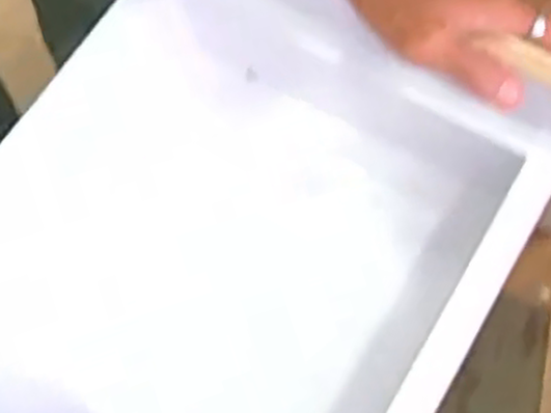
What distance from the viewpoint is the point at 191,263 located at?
0.56 m

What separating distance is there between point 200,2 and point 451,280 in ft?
0.88

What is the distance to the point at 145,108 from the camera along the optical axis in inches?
22.56

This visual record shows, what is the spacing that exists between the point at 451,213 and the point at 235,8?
0.22 meters

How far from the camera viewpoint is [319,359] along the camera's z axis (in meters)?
0.53

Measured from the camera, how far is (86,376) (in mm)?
516

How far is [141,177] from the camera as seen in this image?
22.20 inches

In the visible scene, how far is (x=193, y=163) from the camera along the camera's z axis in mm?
576

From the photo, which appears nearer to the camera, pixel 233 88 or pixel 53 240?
pixel 53 240

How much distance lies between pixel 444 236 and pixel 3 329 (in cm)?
28.6

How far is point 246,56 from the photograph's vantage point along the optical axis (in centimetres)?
59.2

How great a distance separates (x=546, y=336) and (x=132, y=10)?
37.3cm

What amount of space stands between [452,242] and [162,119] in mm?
221

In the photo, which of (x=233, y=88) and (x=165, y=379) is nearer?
(x=165, y=379)

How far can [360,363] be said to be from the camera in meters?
0.53

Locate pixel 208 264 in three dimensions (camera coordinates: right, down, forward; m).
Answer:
(-0.045, 0.039, 0.560)

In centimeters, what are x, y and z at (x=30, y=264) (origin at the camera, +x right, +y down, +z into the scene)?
(-15.4, 3.6, 52.7)

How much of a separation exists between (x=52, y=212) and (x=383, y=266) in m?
0.22

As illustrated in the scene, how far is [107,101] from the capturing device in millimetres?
566

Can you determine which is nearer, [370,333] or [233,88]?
[370,333]

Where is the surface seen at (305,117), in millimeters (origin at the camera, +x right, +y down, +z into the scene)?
(23, -66, 585)
